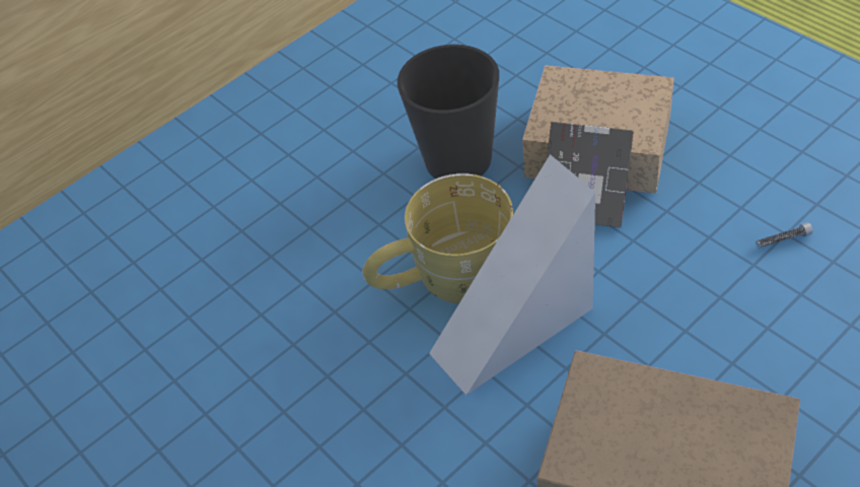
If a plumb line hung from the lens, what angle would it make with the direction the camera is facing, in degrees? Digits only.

40

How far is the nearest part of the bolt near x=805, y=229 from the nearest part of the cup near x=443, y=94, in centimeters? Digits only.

20.6

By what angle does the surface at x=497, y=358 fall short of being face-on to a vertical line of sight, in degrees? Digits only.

90

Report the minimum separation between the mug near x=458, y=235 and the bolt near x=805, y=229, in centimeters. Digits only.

17.1

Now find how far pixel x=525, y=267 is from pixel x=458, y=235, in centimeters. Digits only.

11.9

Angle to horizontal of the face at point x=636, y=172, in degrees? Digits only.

90

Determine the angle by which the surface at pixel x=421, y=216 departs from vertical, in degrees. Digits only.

3

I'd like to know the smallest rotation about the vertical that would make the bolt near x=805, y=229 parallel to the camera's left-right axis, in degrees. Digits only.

16

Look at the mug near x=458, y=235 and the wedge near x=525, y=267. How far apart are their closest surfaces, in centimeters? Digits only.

0.7

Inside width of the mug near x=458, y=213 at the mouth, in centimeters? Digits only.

7.1

